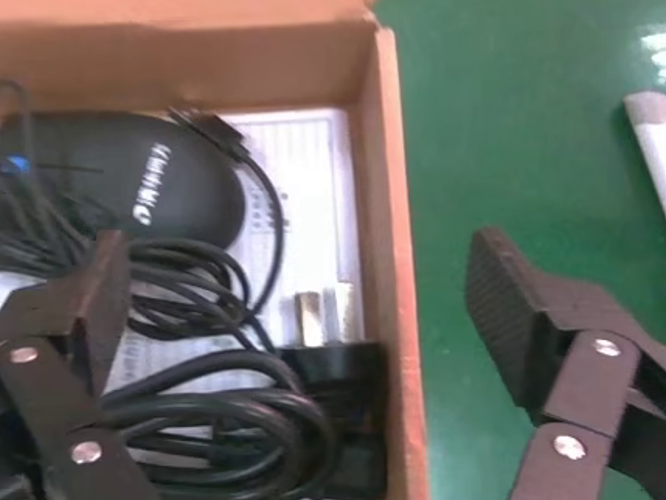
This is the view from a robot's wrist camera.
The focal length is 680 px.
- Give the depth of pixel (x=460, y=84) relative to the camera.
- 94.4 cm
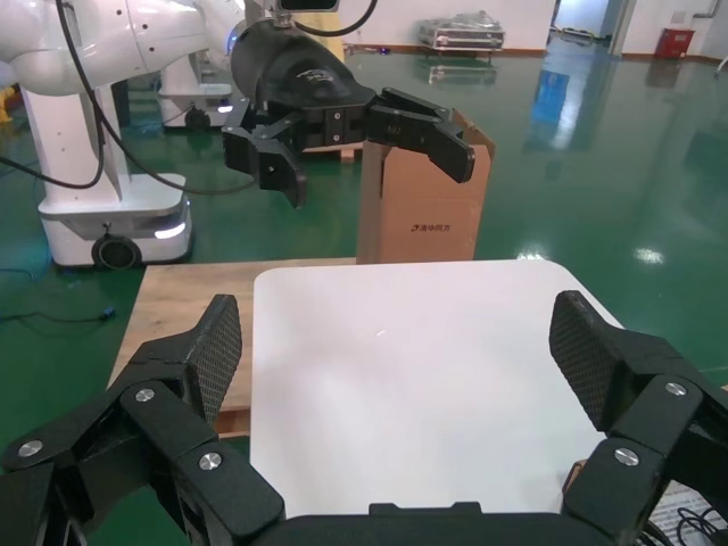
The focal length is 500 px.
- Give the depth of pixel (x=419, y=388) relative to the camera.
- 63.0 cm
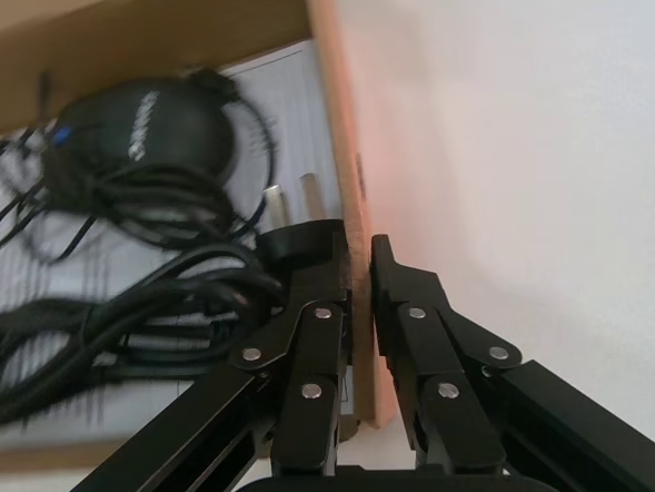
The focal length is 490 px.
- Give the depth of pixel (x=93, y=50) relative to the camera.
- 22.1 cm
